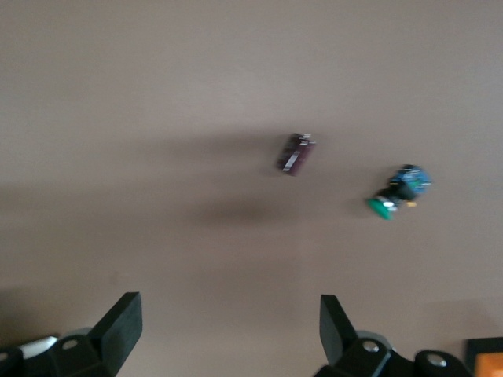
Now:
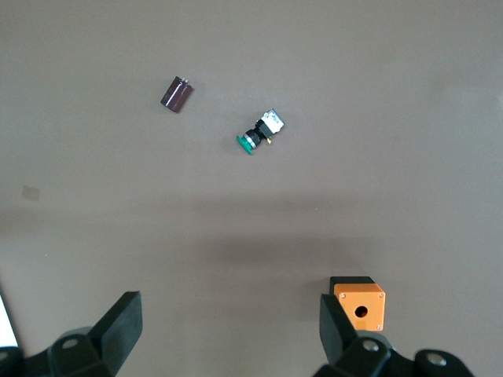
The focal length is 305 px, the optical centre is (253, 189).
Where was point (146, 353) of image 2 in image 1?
out of view
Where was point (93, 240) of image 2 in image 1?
[196, 324]
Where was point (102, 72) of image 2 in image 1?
[199, 131]
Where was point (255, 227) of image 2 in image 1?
[384, 295]
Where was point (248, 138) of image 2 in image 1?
[386, 202]
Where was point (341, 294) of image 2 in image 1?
[501, 374]
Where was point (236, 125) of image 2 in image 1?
[367, 184]
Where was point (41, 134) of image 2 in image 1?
[126, 211]
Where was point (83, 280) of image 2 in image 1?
[186, 366]
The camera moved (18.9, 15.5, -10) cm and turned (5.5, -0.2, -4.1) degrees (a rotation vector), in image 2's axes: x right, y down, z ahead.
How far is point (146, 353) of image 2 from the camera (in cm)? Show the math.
Match in image 1: out of view, so can't triangulate
Depth by eye: about 58.5 cm
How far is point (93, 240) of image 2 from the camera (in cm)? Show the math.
Match in image 1: (196, 324)
Lens distortion: small
Without the rotation = (196, 324) rotated by (-5.5, 0.2, 4.1) degrees = (183, 356)
Disparity in y = 356 - 240 = 116 px
Pixels from centre = 356 - 189 = 167 px
Depth = (focal length * move down - pixels from centre * move ahead) / disparity = (305 * 15.5 - 167 * (-10)) / 116 = (4727.5 - (-1670)) / 116 = 6397.5 / 116 = 55.2 cm
